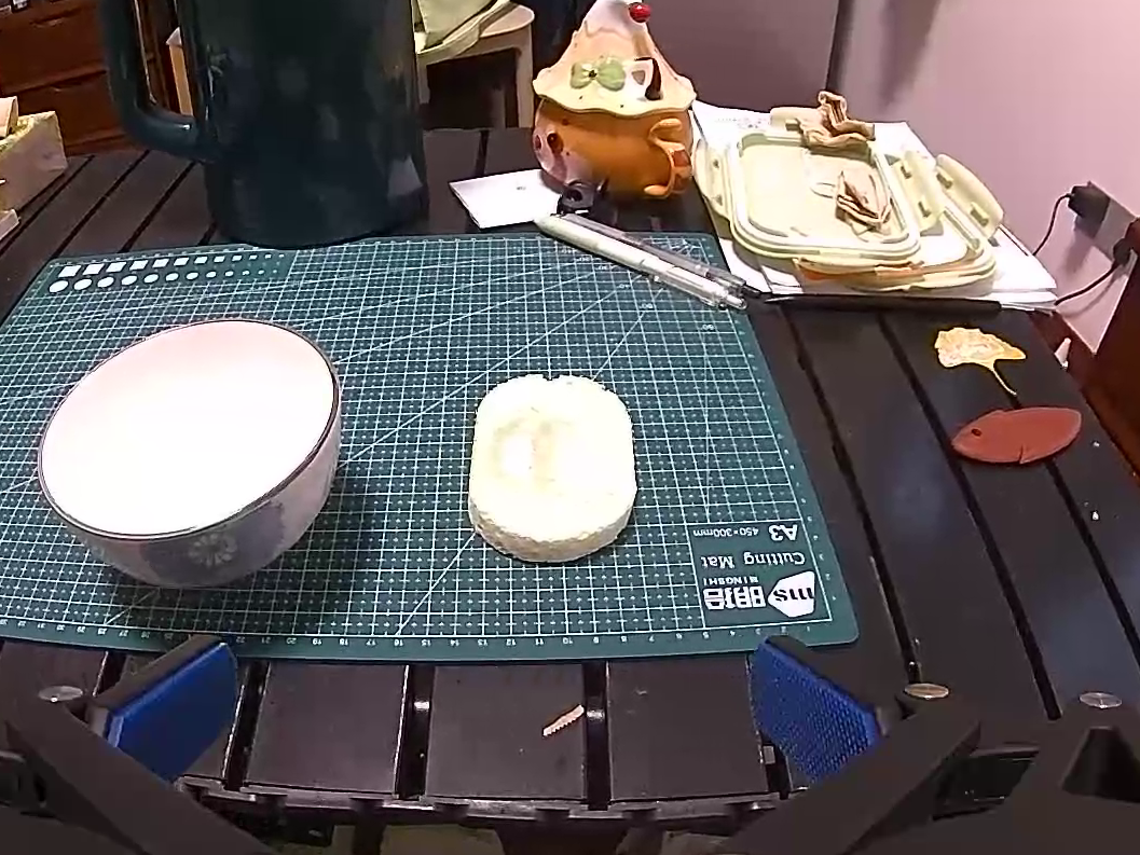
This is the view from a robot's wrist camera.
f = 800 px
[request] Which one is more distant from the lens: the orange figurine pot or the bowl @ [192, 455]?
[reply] The orange figurine pot
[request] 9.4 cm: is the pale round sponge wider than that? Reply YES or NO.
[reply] NO
